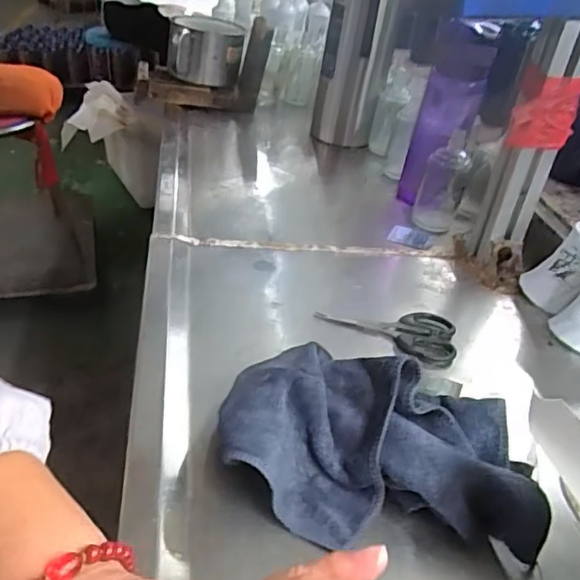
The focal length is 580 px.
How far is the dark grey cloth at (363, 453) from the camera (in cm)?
40.7
